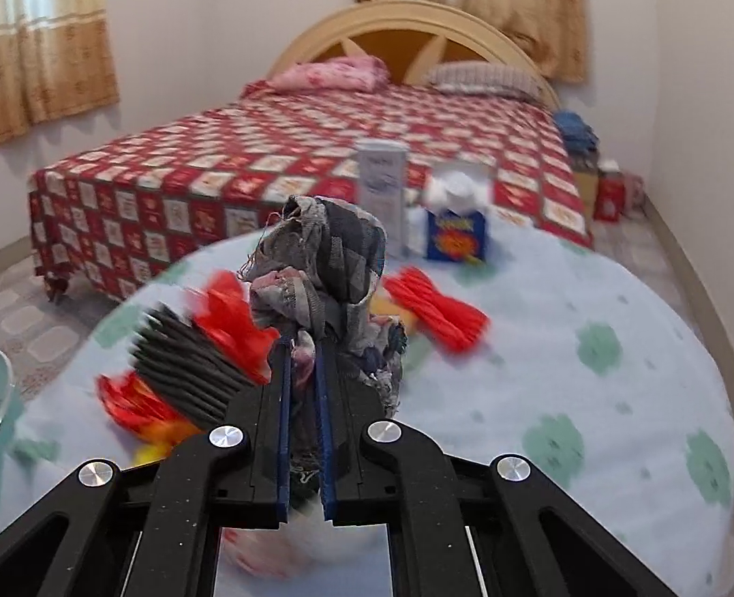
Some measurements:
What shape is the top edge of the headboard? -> Curved, like an arch
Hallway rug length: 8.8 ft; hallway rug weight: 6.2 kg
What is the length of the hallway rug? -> 8.8 ft
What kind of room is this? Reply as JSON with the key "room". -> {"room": "bedroom"}
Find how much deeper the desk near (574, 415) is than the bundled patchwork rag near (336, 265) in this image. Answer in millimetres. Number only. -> 155
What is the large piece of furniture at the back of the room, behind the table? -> A bed
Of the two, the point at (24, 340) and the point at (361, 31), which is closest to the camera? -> point at (24, 340)
